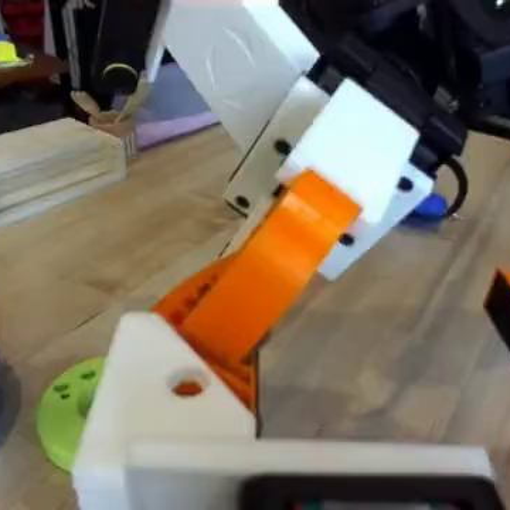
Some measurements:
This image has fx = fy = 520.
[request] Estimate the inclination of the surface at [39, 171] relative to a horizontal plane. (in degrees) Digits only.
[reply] 74
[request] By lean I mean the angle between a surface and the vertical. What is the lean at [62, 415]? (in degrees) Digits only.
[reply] 85
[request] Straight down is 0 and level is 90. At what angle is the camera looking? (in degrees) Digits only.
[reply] 57
